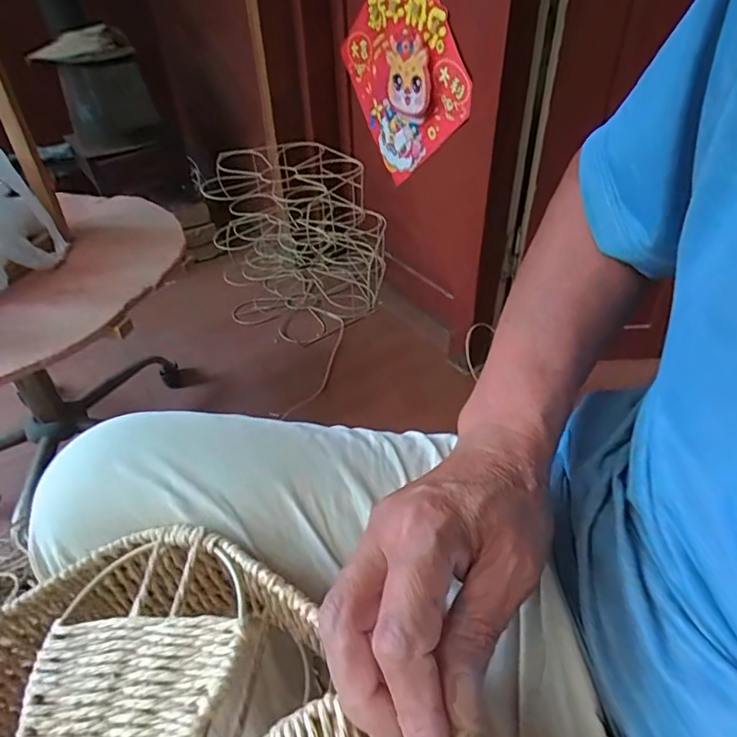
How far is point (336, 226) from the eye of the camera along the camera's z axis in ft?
4.01

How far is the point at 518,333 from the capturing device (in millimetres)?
326

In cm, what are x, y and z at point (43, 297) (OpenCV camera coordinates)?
(-39.1, -8.5, 61.9)

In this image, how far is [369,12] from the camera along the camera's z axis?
104.2cm

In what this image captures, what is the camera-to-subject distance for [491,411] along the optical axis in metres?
0.30

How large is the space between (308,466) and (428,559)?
13.2 cm

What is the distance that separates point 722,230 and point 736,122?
0.150 ft

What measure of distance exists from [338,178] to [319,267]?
216 millimetres

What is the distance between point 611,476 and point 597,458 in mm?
18

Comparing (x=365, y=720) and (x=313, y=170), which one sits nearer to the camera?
(x=365, y=720)

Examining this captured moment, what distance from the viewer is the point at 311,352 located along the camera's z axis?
1.20 meters

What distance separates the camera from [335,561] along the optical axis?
31.0 cm

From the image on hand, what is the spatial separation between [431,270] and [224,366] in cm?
52.4

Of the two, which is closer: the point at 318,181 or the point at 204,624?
the point at 204,624

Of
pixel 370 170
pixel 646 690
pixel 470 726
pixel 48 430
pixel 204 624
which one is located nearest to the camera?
pixel 470 726

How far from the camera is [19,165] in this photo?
0.67 m

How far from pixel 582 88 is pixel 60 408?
98.2 centimetres

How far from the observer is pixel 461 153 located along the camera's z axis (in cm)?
98.0

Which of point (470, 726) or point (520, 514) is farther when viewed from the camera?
point (520, 514)

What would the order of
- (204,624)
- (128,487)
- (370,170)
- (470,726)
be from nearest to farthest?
1. (470,726)
2. (204,624)
3. (128,487)
4. (370,170)

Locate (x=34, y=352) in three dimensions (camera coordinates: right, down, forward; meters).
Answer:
(-0.352, -0.017, 0.542)

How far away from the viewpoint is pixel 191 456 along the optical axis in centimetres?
31.5

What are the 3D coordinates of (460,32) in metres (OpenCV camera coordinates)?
(0.162, -0.591, 0.907)
